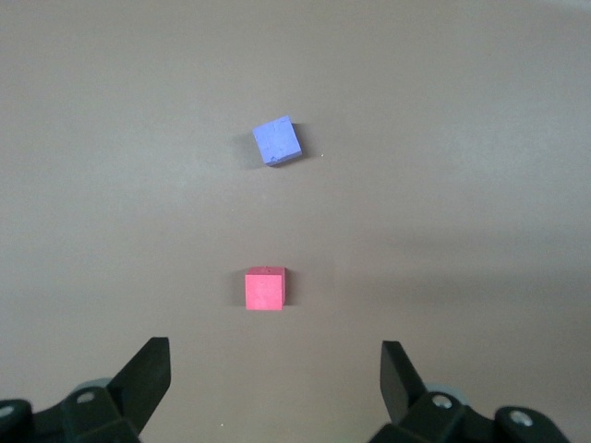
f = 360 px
[request] up or down in the picture so the gripper points at the purple-blue cube located at [278, 140]
[reply] up
[request] What distance along the pointing axis separates the jaws from the purple-blue cube located at [278, 140]?
[reply] approximately 40.9 cm
[request] Can you confirm the pinkish-red cube located at [265, 287] lies to the right of the end effector?
[reply] no
[request] i need the depth for the pinkish-red cube located at [265, 287]
[reply] approximately 58.2 cm
